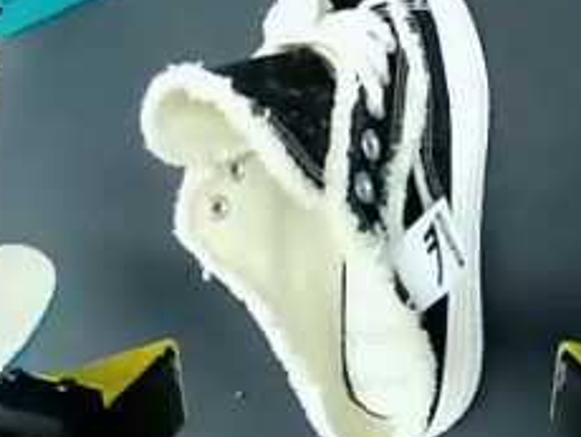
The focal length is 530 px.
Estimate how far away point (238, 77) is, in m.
0.177
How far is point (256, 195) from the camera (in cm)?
22.7
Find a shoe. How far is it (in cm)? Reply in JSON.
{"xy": [334, 147], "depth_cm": 17.9}
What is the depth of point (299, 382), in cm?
22.5
